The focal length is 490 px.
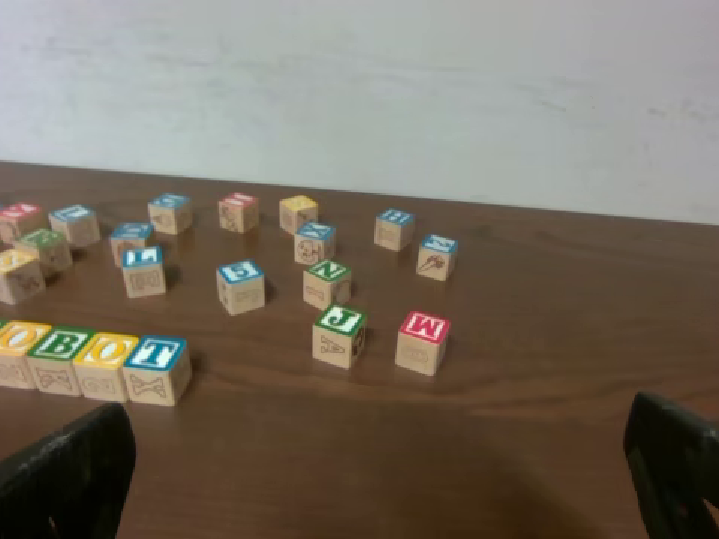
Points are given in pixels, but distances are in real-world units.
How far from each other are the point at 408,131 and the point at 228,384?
381 millimetres

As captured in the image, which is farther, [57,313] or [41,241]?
[41,241]

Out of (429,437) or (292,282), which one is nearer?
(429,437)

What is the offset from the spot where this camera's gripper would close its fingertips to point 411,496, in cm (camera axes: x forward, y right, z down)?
(17.2, 2.7, 9.1)

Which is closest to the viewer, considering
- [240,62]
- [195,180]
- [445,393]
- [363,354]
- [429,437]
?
[429,437]

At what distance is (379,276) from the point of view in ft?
1.50

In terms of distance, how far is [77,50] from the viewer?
567 mm

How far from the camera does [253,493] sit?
0.27 meters

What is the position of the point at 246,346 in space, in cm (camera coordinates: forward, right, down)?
(36.5, -8.4, 5.7)

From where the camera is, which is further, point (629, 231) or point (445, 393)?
point (629, 231)

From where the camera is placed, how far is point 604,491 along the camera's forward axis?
274mm

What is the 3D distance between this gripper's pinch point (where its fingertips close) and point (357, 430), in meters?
0.22

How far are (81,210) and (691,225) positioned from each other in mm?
700

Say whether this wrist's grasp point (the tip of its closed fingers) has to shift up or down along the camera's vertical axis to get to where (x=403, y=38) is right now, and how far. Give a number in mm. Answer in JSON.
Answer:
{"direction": "up", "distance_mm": 291}

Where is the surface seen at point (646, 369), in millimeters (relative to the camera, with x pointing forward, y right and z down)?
(365, 220, 76)

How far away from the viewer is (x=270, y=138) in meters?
0.60

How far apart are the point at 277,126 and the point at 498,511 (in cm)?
48.4

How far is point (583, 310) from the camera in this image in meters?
0.43

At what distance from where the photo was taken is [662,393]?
344mm

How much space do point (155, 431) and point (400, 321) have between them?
0.645ft

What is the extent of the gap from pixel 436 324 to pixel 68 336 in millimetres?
246

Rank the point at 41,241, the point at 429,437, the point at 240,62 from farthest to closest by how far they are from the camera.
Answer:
the point at 240,62 → the point at 41,241 → the point at 429,437

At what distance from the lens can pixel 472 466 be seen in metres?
0.28

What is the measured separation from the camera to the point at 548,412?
32.3cm

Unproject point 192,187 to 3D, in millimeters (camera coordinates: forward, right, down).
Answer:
(607, -207, -101)

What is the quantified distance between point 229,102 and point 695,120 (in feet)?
1.80

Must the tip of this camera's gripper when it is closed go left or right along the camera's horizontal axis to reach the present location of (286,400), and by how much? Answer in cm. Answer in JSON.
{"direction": "left", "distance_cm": 4.9}
